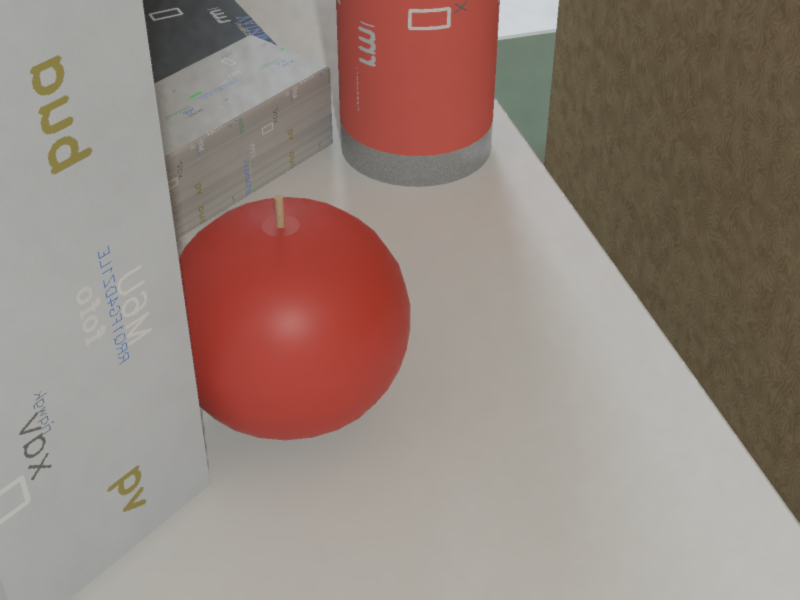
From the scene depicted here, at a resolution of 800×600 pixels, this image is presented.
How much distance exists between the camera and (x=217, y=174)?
48.0cm

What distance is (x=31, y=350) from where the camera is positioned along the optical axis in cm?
29.3

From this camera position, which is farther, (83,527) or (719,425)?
(719,425)

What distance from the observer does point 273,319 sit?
13.67 inches

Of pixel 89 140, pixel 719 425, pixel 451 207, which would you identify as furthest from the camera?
pixel 451 207

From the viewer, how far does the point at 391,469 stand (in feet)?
1.26

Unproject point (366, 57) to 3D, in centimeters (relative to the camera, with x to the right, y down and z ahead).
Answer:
(-1.3, -9.5, 47.7)

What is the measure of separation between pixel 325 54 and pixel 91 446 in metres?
0.32

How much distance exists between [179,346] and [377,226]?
0.16m

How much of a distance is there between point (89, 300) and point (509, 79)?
72.62 inches

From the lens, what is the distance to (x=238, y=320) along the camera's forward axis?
13.73 inches

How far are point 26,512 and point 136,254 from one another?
0.239 feet

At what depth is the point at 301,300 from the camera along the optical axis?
34.9 centimetres

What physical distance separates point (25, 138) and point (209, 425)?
15.5cm

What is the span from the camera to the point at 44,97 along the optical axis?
265mm

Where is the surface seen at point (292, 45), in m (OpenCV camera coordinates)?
(-0.053, -0.125, 0.604)

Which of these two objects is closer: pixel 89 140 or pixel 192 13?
pixel 89 140

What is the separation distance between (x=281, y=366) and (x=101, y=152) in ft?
0.30

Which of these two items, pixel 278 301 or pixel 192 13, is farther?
pixel 192 13

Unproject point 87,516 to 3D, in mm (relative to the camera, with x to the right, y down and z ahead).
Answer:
(-86, 59, 336)

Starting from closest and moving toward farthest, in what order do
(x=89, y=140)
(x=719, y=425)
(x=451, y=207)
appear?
1. (x=89, y=140)
2. (x=719, y=425)
3. (x=451, y=207)

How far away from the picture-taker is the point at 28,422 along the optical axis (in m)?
0.30

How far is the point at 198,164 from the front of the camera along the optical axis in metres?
0.47
